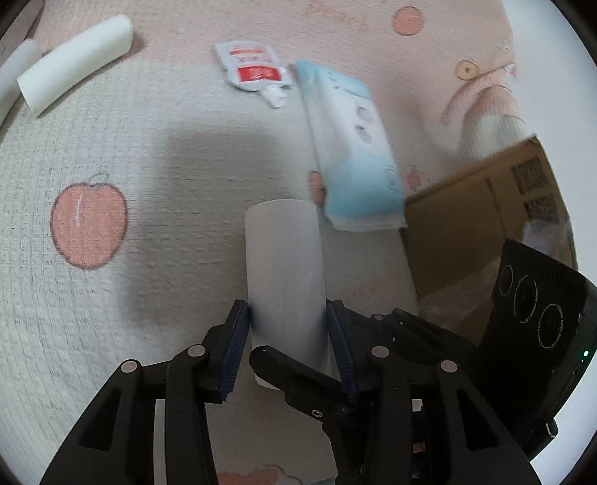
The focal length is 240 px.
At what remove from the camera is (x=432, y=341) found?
12.7cm

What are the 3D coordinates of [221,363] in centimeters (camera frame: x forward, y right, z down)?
(7.2, -2.7, 4.3)

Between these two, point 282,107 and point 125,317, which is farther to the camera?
point 282,107

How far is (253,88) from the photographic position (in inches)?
6.74

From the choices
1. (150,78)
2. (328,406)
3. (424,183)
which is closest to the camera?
(328,406)

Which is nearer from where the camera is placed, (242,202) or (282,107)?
(242,202)

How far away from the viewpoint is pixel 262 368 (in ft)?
0.314

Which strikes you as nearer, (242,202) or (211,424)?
(211,424)

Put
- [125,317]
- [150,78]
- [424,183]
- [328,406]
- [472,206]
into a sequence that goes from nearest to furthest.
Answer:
[328,406], [125,317], [150,78], [472,206], [424,183]

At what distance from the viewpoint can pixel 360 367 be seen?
2.85 inches

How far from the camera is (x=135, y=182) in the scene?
11.5 cm

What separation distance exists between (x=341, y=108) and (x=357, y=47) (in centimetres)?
16.6

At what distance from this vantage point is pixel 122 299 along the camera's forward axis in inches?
3.87

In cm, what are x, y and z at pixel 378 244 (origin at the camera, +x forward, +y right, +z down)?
(22.1, 7.8, 0.2)

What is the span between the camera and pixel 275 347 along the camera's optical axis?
0.363ft

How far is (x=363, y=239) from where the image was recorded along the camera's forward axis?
21.0 cm

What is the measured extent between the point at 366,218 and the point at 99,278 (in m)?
0.197

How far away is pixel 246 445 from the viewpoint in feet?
0.358

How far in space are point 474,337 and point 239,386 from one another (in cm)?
23.1

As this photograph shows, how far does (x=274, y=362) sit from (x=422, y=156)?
0.401 m

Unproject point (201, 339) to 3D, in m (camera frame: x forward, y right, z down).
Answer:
(0.118, -0.055, 0.055)

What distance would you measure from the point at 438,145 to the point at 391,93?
16.5cm

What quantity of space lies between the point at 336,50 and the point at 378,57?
0.263 ft
